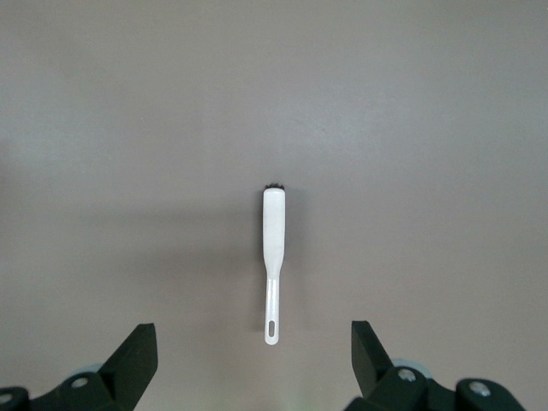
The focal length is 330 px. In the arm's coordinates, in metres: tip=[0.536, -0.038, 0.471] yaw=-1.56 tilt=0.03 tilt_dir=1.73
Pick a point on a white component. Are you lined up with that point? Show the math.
White component: pixel (275, 196)
Spot straight below the gripper: (274, 211)
Offset right in the image ≈ 0.003 m
Offset up in the image ≈ 0.026 m
Image right, in the arm's axes = (cos(yaw), sin(yaw)) = (cos(-1.56), sin(-1.56)) = (0.011, -1.000)
Image up, in the arm's axes = (-sin(yaw), cos(yaw)) = (1.000, 0.011)
Move = offset right · image right + offset up · image up = 0.003 · (0.011, -1.000) + 0.026 · (1.000, 0.011) = (0.026, -0.003) m
New position = tip + move = (0.536, -0.038) + (0.026, -0.003) = (0.562, -0.041) m
Distance to move = √(0.026² + (-0.003)²) = 0.026 m
Lined up (within 0.02 m)? 0.026 ≥ 0.02, so no
